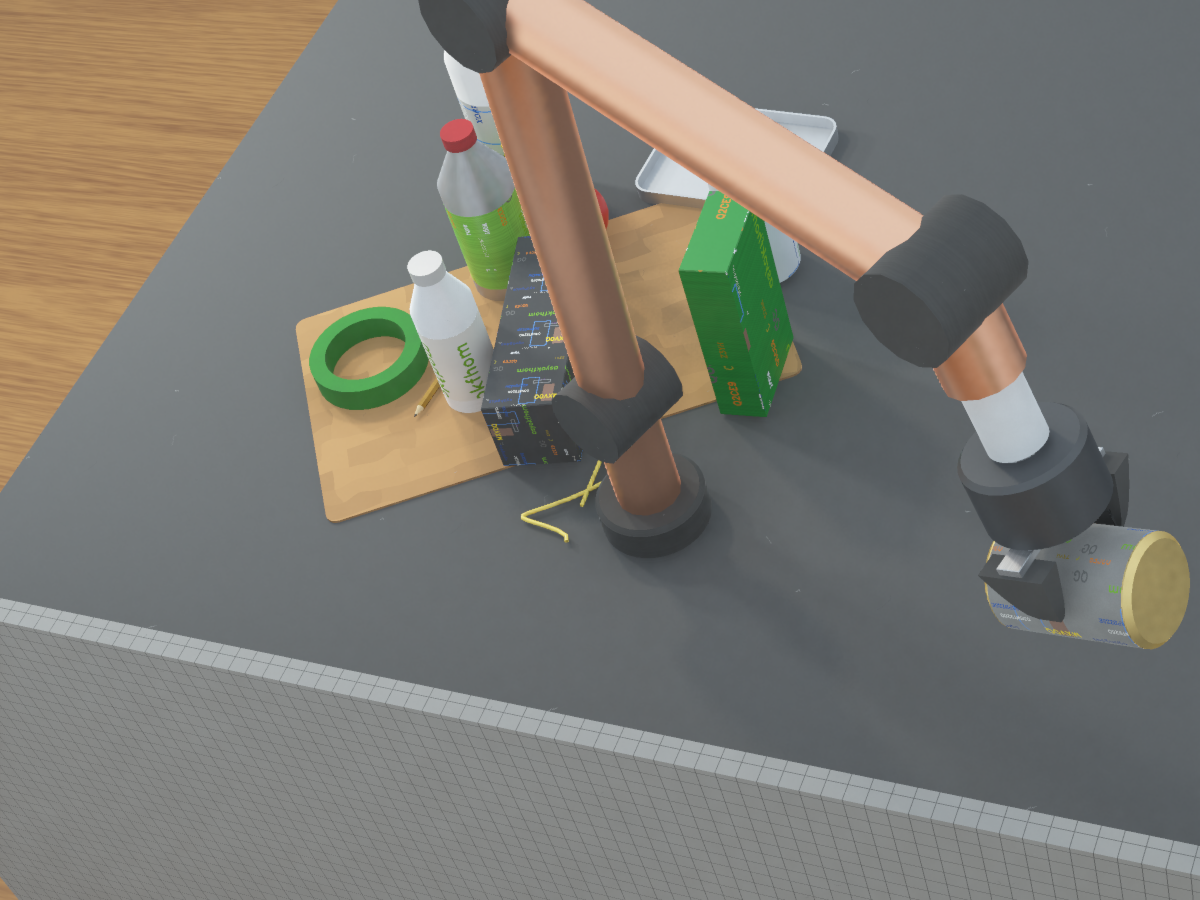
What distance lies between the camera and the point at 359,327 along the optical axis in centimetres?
210.6

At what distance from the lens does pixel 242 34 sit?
371.7 centimetres

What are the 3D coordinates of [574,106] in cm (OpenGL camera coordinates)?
(-2.5, 34.0, -227.7)

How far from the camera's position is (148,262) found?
11.103 ft

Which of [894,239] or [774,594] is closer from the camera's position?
[894,239]

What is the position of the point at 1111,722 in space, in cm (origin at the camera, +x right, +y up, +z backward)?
(36.8, -19.6, -165.9)

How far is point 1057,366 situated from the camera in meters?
1.898

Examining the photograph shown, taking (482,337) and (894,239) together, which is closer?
(894,239)

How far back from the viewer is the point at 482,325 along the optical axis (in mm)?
1979

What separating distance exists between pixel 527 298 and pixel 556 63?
564 millimetres

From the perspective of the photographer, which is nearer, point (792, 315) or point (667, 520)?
point (667, 520)

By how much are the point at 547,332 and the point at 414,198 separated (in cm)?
34.6

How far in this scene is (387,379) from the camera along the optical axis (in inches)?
80.33

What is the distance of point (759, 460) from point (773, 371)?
0.084 m

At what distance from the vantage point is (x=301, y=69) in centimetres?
242.8

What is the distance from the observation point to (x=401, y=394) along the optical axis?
2.056 m

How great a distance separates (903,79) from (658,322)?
36.5cm

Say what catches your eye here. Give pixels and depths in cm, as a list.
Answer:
- bottle [450, 331]: 194.9 cm
